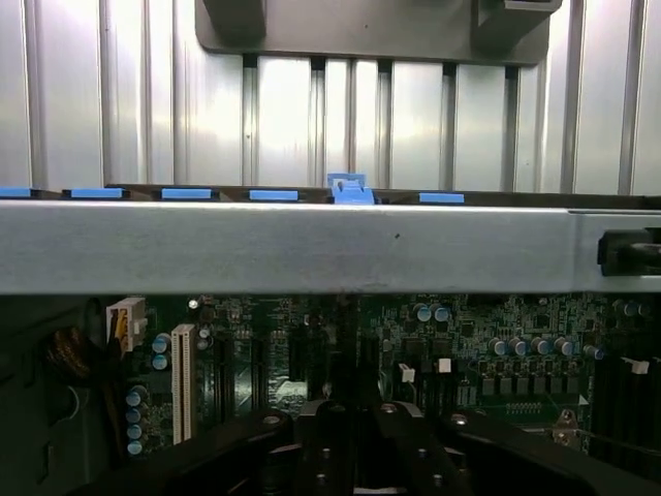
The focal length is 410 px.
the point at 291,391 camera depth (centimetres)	23.1
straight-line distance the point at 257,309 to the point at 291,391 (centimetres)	5.1
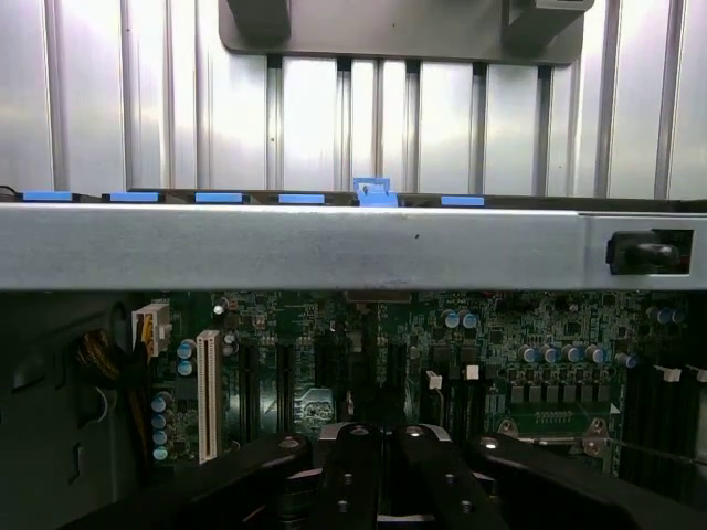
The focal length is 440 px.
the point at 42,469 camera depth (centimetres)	15.9
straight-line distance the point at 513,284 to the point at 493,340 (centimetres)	16.8
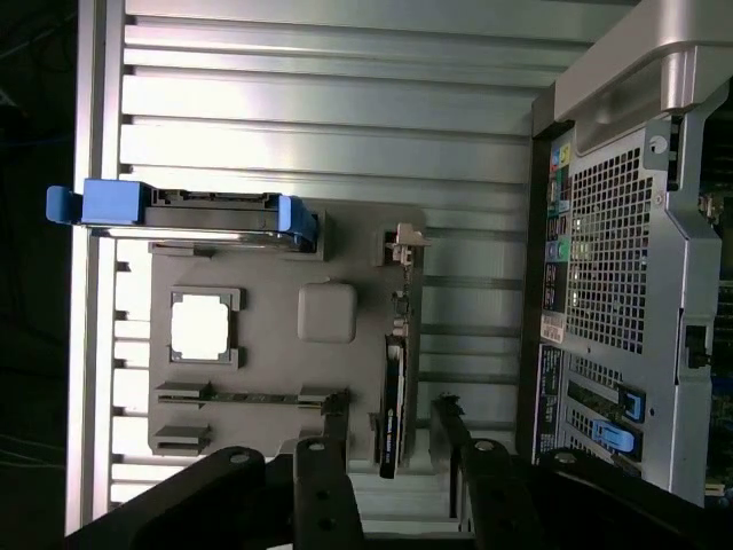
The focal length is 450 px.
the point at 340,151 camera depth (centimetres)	36.8
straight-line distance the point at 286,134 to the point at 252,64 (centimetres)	6.3
